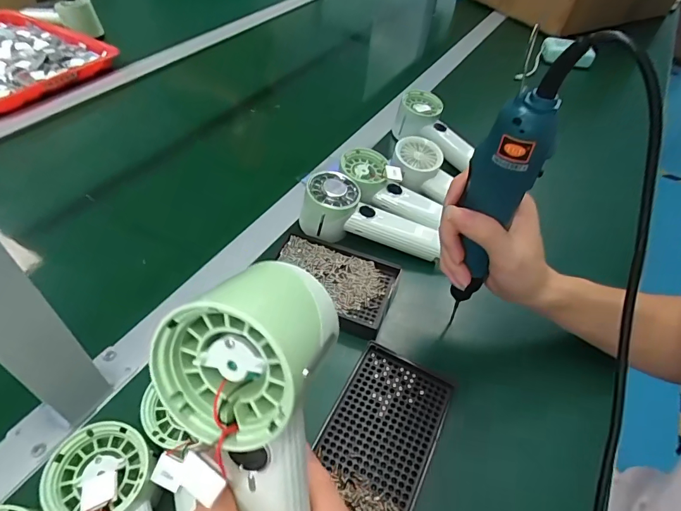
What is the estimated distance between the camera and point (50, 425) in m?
0.349

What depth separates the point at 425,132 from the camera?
623 millimetres

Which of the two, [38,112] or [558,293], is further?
[38,112]

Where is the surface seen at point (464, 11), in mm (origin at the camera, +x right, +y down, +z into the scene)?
(330, -651, 1115)

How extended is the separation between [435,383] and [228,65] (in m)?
1.155

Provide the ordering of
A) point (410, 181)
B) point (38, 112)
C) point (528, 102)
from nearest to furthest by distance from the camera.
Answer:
point (528, 102)
point (410, 181)
point (38, 112)

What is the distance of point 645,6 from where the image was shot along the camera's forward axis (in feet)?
3.281

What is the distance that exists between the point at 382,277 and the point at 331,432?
0.176 m

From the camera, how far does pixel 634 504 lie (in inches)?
16.32

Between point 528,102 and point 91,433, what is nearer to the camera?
point 528,102

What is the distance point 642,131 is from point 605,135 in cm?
7.0

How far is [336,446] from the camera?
343mm

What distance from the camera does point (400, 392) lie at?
0.377 metres

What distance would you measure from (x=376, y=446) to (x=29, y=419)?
291mm

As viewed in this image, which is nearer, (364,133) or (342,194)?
(342,194)

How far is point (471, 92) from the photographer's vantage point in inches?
31.36

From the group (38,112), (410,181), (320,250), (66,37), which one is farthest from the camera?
(66,37)

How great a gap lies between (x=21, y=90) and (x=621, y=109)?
1.074 metres

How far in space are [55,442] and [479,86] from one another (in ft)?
2.721

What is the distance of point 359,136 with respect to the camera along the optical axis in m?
0.693

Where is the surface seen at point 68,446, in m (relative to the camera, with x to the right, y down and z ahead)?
(-0.185, 0.130, 0.284)

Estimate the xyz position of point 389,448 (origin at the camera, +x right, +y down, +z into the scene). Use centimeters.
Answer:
(4.1, 15.9, 34.5)

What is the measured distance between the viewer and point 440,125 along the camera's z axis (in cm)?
63.3
